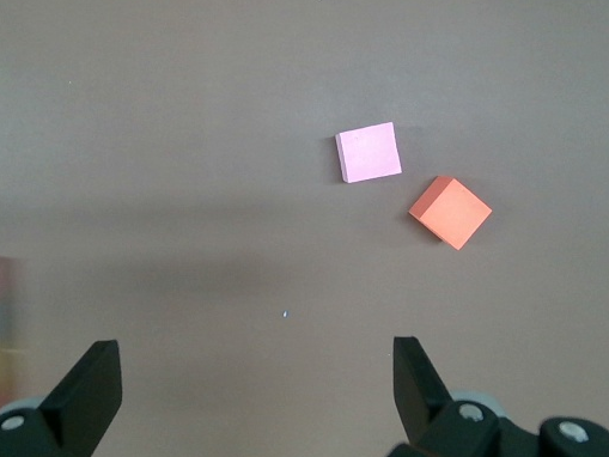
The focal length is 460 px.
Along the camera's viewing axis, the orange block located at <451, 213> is 54 cm out.
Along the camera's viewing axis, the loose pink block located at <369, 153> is 54 cm out.
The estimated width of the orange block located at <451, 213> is 8 cm.
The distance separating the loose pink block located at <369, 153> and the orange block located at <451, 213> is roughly 12 cm.
